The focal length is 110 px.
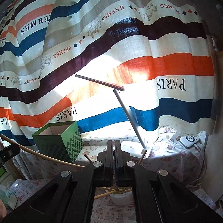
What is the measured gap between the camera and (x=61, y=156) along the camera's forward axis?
347mm

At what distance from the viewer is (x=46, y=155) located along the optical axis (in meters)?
0.364

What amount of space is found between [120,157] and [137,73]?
227 millimetres

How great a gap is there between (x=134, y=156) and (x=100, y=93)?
0.858 feet

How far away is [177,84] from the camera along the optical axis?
26.0 centimetres

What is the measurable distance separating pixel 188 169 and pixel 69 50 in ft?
2.327

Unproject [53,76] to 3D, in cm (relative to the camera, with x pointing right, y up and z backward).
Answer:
(-22.3, 13.6, -34.7)

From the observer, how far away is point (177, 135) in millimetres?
381

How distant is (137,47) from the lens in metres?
0.231

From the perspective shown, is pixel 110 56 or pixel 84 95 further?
pixel 84 95

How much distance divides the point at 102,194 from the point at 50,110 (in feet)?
1.257

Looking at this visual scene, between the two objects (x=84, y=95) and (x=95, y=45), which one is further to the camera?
(x=84, y=95)

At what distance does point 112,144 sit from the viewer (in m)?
0.112

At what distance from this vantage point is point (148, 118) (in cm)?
28.1

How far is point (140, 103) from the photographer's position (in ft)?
0.936

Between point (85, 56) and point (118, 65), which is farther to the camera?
point (85, 56)

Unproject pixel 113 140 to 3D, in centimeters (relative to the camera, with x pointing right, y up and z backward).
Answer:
(1.0, -12.6, -45.2)

